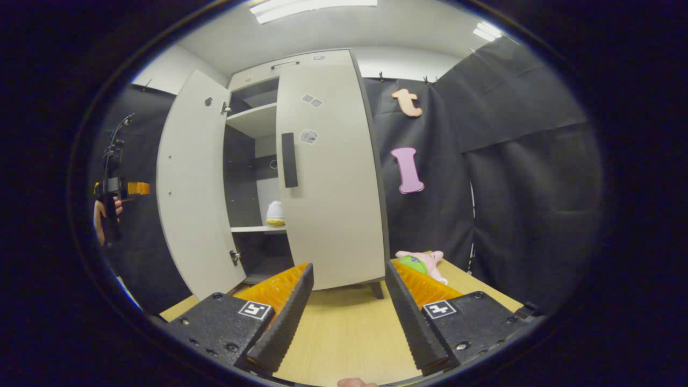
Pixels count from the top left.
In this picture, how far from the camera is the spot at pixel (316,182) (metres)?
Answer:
Maybe 0.412 metres.
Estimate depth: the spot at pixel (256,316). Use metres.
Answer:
That's 0.056 metres.
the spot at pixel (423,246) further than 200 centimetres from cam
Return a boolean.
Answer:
False
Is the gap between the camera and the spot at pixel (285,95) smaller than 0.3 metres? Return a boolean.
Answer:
False
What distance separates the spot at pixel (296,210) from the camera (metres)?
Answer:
Depth: 0.408 metres.
